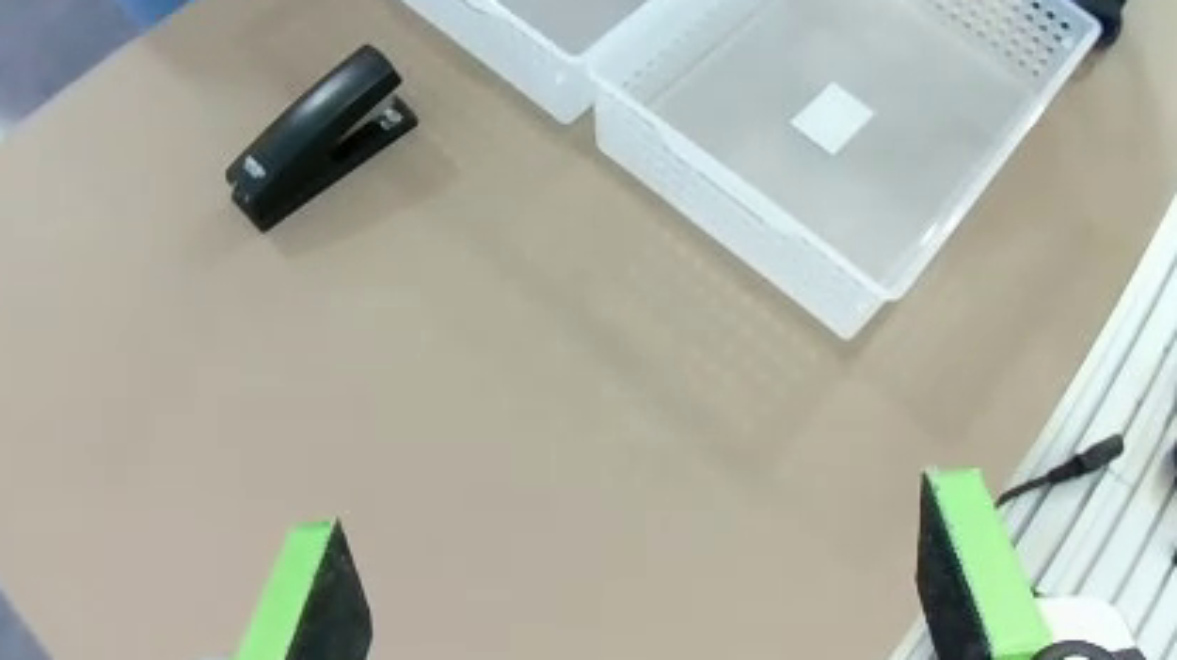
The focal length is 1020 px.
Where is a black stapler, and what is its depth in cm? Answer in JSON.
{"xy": [345, 119], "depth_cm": 56.8}
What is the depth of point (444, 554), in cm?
49.0
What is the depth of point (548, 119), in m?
0.633
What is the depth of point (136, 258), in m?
0.565
